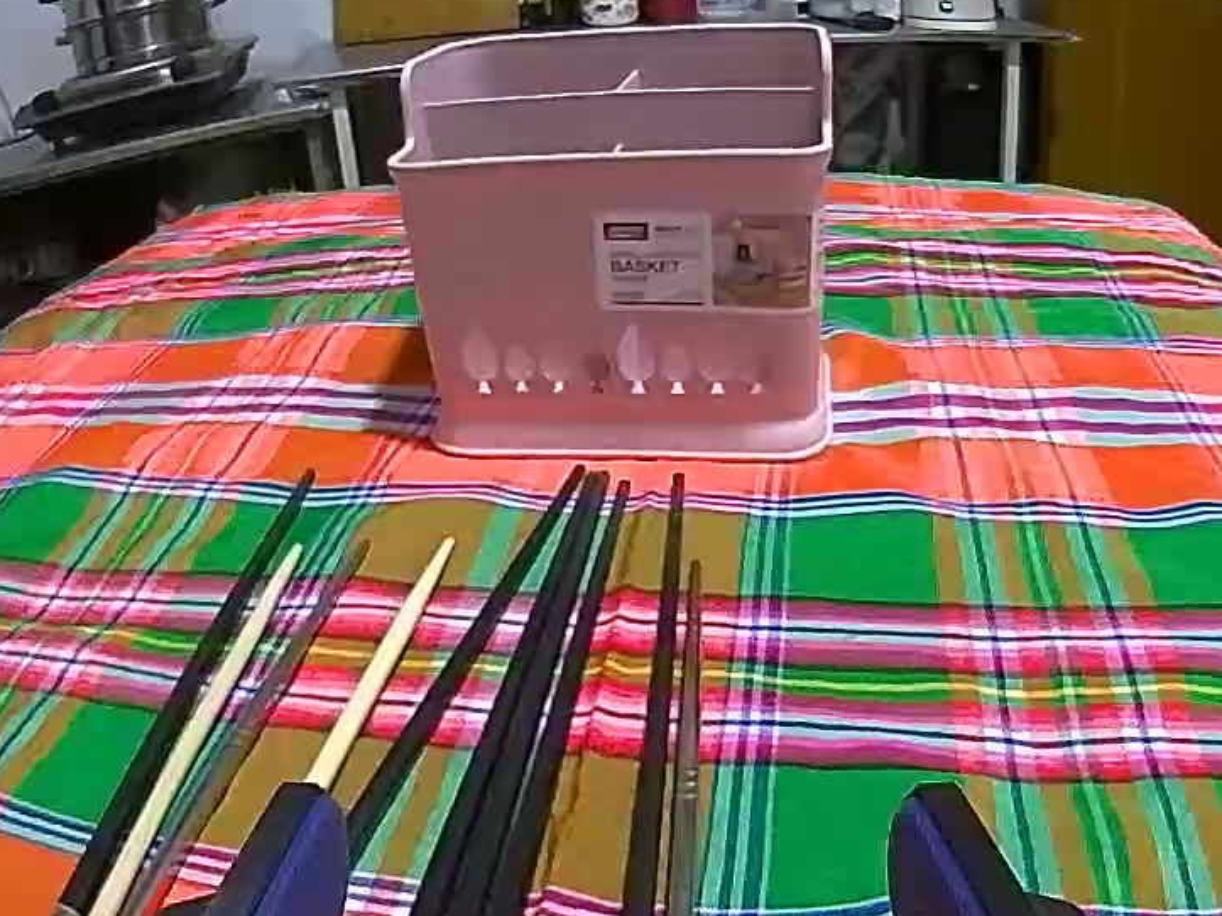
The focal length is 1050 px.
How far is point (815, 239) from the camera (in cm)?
32.3
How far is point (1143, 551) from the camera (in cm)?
29.3
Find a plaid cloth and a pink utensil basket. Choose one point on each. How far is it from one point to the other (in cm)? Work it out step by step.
Plaid cloth: pixel (1109, 555), depth ≈ 29.4 cm
Pink utensil basket: pixel (612, 203), depth ≈ 32.3 cm
Gap across the image ≈ 18.9 cm
Depth gap = 32.3 - 29.4 = 2.9 cm
Distance = sqrt(gap across the image^2 + depth gap^2) = sqrt(18.9^2 + 2.9^2) = 19.1 cm
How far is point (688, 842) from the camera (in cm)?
22.4
